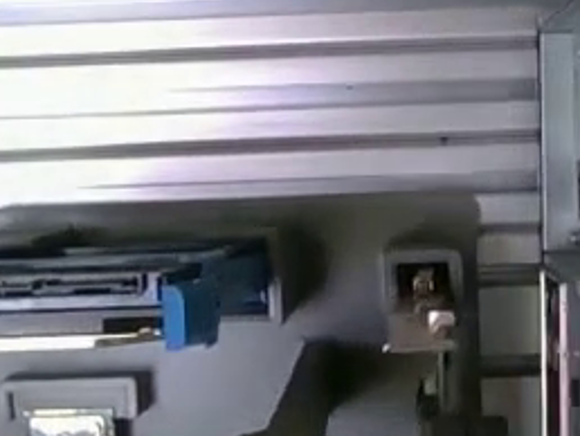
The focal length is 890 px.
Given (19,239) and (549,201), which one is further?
(19,239)

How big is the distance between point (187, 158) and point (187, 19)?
5.9cm

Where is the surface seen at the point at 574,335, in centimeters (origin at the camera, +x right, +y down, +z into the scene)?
(9.9, 4.1, 30.1)

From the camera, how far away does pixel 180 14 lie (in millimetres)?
381

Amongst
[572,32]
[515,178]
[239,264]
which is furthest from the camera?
[515,178]

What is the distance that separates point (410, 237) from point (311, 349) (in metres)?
0.062

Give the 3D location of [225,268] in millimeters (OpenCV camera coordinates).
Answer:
(-19, 15, 279)

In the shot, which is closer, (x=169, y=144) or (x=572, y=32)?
(x=572, y=32)

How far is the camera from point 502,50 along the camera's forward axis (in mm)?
366

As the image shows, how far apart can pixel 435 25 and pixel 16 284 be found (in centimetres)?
20.9

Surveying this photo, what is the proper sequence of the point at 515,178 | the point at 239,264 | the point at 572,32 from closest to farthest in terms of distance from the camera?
the point at 239,264, the point at 572,32, the point at 515,178

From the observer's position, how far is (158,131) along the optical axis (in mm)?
386

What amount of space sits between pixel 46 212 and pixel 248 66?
106 millimetres

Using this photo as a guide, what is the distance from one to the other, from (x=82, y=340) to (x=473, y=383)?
19.1 cm

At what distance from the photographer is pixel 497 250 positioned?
372 millimetres

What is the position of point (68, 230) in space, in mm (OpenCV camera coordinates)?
(-92, 5, 390)

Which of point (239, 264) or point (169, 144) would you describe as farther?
point (169, 144)

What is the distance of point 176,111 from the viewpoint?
0.384 m

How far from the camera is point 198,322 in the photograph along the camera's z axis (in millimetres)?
226

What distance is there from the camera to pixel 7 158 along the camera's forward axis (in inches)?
15.51

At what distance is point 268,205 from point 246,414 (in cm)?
8.9

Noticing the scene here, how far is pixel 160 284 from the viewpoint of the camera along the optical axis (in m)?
0.229

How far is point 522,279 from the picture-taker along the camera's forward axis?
37.1cm
